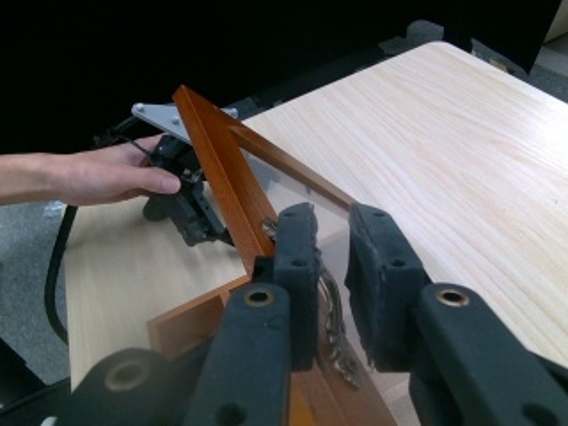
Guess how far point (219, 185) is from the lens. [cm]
approx. 16.2 centimeters
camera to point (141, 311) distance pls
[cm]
approx. 37.6 centimeters
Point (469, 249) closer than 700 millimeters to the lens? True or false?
true
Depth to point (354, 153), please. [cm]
approx. 46.2 centimeters
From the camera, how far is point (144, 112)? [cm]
approx. 30.5 centimeters
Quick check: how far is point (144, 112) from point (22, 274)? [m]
approx. 1.397 meters
